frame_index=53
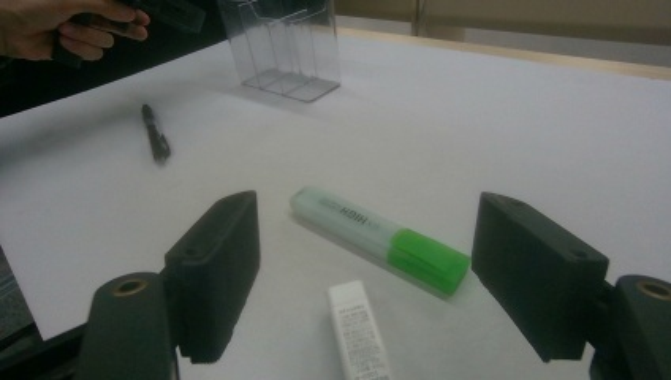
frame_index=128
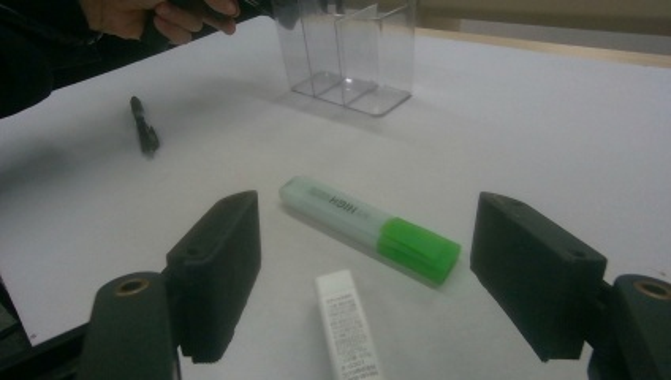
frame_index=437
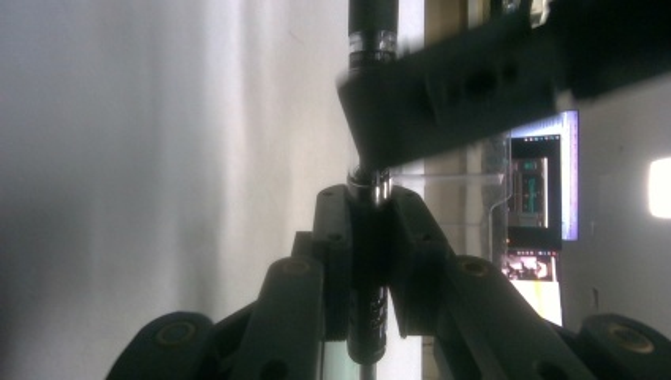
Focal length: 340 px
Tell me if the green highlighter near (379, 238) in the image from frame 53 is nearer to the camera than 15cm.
no
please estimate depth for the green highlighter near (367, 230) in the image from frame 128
approximately 19.7cm
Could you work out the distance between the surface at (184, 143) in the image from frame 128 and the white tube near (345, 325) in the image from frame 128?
approximately 24.7cm
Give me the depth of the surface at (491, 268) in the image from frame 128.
approximately 9.3cm
